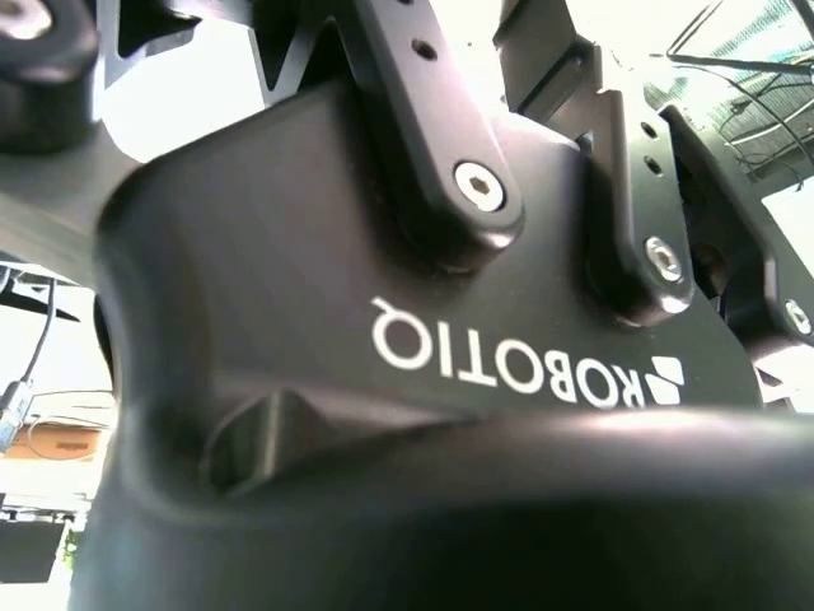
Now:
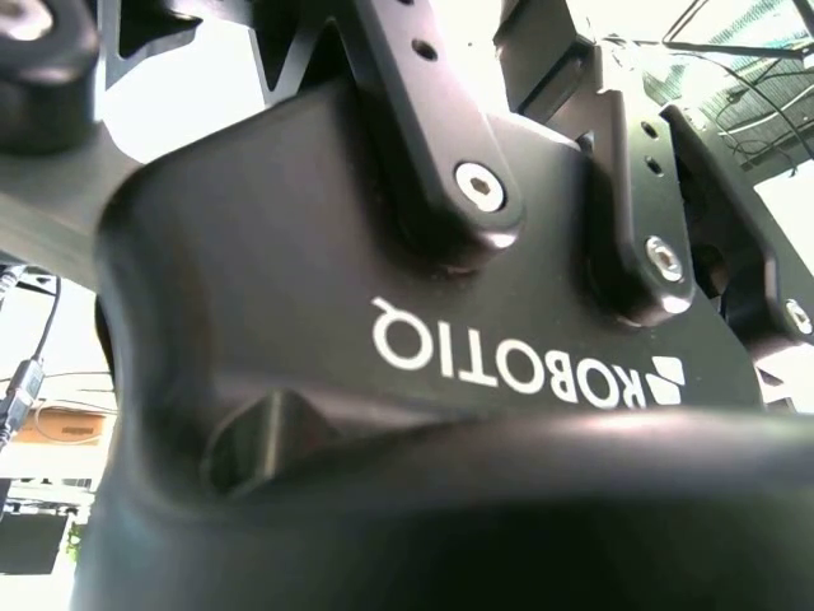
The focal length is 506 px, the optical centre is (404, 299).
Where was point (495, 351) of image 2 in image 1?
moved
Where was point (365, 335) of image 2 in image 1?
moved
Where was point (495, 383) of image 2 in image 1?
moved
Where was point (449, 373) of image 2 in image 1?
moved
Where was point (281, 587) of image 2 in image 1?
on the gripper
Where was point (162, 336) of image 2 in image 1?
on the gripper
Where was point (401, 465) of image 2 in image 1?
on the gripper
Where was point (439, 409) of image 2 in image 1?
moved
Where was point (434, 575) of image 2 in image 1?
on the gripper
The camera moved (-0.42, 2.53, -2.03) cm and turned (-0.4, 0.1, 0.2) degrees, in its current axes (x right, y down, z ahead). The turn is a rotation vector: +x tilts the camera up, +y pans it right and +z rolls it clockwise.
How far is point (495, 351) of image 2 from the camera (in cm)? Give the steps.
In image 1: it moved, so can't triangulate
Estimated depth ≈ 8.1 cm
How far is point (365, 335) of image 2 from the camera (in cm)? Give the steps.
In image 1: it moved, so can't triangulate
Estimated depth ≈ 7.2 cm
